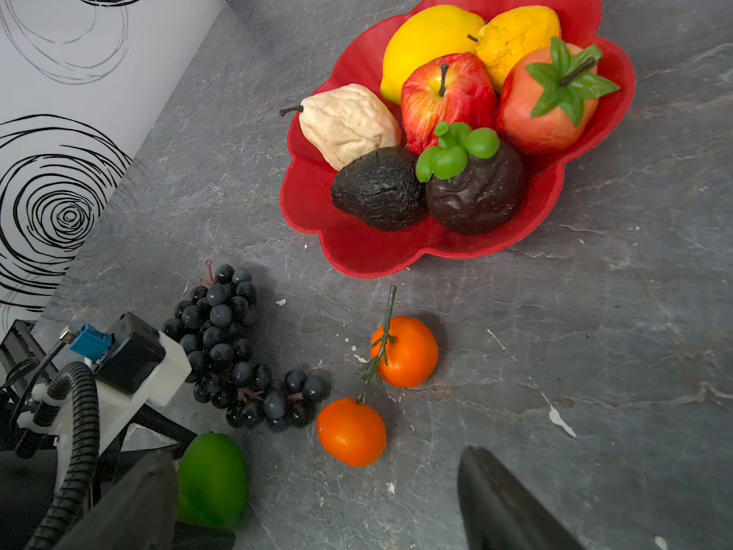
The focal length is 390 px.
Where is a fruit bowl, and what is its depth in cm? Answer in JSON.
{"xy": [368, 252], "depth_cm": 28.4}
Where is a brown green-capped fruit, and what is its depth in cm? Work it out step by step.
Position in the image: (464, 141)
Opposite edges: (439, 123), (464, 169)
Apparent size = √((464 − 439)² + (169 − 123)²) = 52 px
Actual size ≈ 3.0 cm
Distance from the camera = focal length × actual size ÷ apparent size = 390 × 3.0 ÷ 52 = 22.5 cm
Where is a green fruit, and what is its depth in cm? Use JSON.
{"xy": [209, 472], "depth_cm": 26.7}
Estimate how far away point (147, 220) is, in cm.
56.2
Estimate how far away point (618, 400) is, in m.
0.199
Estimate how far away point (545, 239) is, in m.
0.252
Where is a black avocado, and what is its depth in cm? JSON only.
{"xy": [376, 187], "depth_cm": 27.7}
